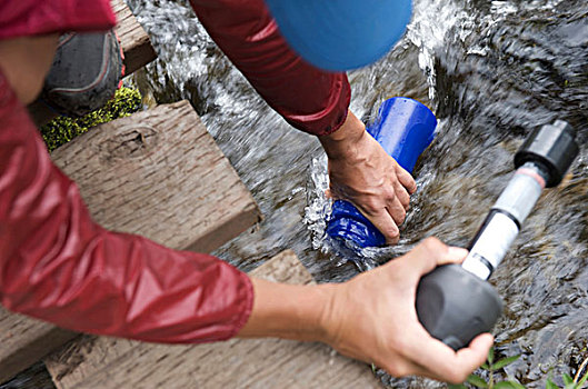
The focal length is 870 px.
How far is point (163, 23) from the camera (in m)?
1.448
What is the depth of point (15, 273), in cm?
69.1
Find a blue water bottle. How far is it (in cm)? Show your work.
Pixel: (398, 143)
Edges: (346, 240), (417, 101)
Span in the image = √((417 − 346)² + (240 − 101)²) = 156 px
Actual span ≈ 19.6 cm
Depth = focal length × actual span / span in the image = 870 × 19.6 / 156 = 109.3 cm
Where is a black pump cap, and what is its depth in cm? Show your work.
Pixel: (550, 150)
Edges: (517, 168), (572, 128)
Span in the image = √((572 − 517)² + (168 − 128)²) = 68 px
Actual span ≈ 6.1 cm
Depth = focal length × actual span / span in the image = 870 × 6.1 / 68 = 78.0 cm
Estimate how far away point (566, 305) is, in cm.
100.8
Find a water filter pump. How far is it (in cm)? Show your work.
Pixel: (467, 282)
Edges: (438, 338), (565, 122)
Span in the image = √((565 − 438)² + (338 − 122)²) = 251 px
Actual span ≈ 22.2 cm
Depth = focal length × actual span / span in the image = 870 × 22.2 / 251 = 76.9 cm
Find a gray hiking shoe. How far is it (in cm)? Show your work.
Pixel: (83, 73)
Edges: (56, 111), (113, 32)
Span in the image = √((113 − 56)² + (111 − 32)²) = 97 px
Actual span ≈ 11.3 cm
Depth = focal length × actual span / span in the image = 870 × 11.3 / 97 = 101.4 cm
